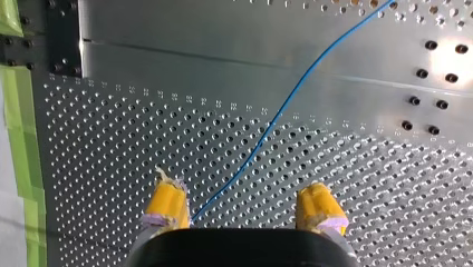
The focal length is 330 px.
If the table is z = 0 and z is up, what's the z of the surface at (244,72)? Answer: 0.0 centimetres.
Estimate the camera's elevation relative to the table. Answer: 40.8 centimetres.
